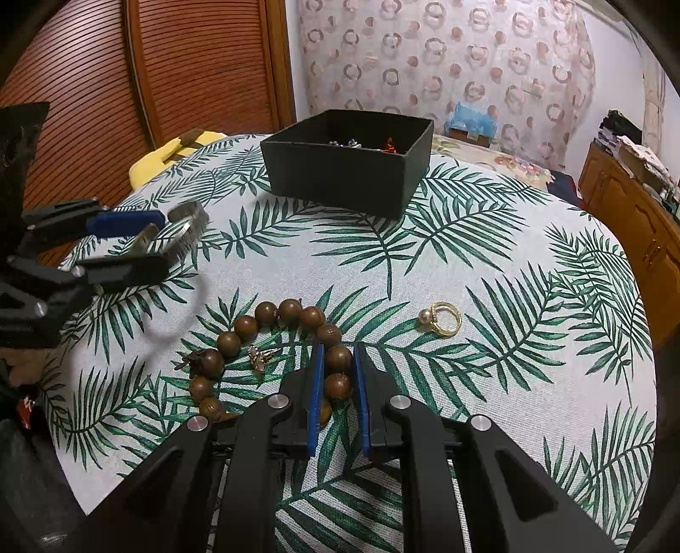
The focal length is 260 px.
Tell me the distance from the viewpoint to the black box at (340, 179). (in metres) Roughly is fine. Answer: Looking through the camera, the black box at (340, 179) is about 0.19m away.
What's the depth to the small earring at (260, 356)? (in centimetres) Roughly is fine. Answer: In this image, the depth of the small earring at (260, 356) is roughly 13cm.
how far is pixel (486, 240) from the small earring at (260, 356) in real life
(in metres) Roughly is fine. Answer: Taking depth into account, the small earring at (260, 356) and pixel (486, 240) are 0.18m apart.
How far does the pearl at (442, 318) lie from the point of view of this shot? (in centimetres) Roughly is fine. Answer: Relative to the camera, the pearl at (442, 318) sits at a depth of 14cm.
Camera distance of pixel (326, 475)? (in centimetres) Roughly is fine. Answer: The depth of pixel (326, 475) is 9cm.
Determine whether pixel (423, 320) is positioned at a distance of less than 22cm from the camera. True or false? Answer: True
